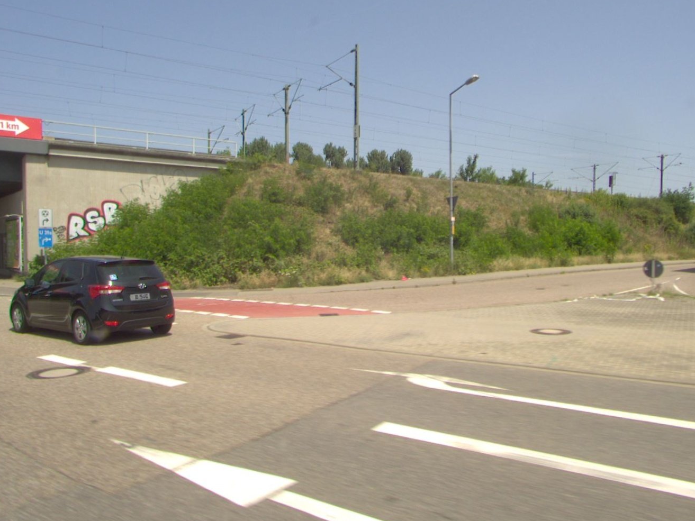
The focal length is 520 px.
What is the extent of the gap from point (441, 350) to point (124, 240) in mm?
19215

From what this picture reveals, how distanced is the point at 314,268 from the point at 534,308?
1044cm

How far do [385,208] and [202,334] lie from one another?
73.2 ft

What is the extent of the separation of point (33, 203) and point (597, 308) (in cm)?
2580

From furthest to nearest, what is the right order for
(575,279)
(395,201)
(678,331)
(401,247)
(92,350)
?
(395,201), (401,247), (575,279), (678,331), (92,350)

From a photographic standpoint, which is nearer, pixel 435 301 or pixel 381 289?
pixel 435 301

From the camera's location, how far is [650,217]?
49272 mm

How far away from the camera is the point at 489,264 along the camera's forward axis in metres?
25.8

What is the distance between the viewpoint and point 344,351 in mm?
8793

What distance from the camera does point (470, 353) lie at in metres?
8.38

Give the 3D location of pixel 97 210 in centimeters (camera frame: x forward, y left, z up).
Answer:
(2793, 1328, 257)

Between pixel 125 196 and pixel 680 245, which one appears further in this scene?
pixel 680 245

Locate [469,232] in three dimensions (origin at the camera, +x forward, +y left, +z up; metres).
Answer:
(30.58, -7.26, 1.57)

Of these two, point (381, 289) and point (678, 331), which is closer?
point (678, 331)

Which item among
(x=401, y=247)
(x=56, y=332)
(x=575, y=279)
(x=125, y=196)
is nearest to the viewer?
(x=56, y=332)

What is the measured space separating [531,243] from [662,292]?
15.6 m

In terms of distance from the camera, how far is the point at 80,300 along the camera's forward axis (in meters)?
9.53

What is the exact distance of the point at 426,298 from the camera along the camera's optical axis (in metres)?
17.3

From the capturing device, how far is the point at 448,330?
10.9 meters

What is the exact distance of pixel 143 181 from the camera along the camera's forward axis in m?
29.1

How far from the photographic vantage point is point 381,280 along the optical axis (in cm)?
2268

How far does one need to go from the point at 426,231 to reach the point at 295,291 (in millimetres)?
10678

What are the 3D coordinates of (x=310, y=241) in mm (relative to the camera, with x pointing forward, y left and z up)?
(23835, 1653, 818)
